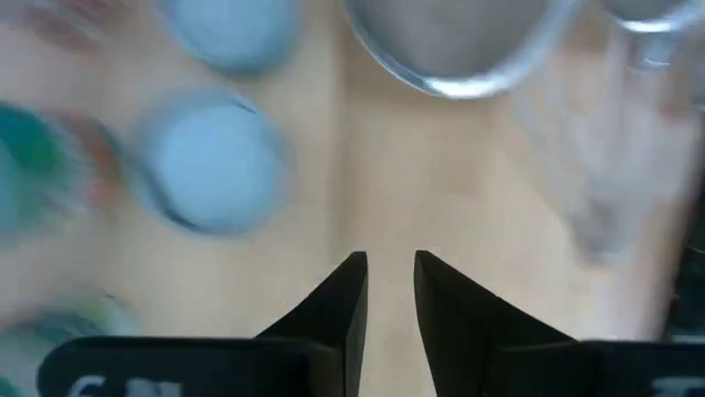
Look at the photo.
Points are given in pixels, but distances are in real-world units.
What distance is there between the spot at pixel x=669, y=239 and the spot at pixel x=571, y=165? Reply in plain English. Answer: Best guess: 116 mm.
Checking: how far is the spot at pixel x=669, y=239 from my camera right now? Reply in plain English. Answer: The spot at pixel x=669, y=239 sits about 301 mm away.
Roughly how far is the spot at pixel x=429, y=312 from the spot at pixel x=578, y=68 in the actual scene? Reply in plain English. Answer: I get 276 mm.
Who is nearer to the camera, the spot at pixel x=362, y=322 or the spot at pixel x=285, y=110? Reply in plain English. Answer: The spot at pixel x=362, y=322 is closest.
I'd like to know the distance between the spot at pixel x=285, y=110 and the spot at pixel x=98, y=266. Reply in plain English. Answer: Roughly 139 mm in a straight line.
distance camera the spot at pixel x=571, y=165
Reply in plain English. Answer: Estimated at 282 mm.
Depth of the spot at pixel x=98, y=266 from the viewer? Reply in plain English. Answer: 200 mm from the camera.
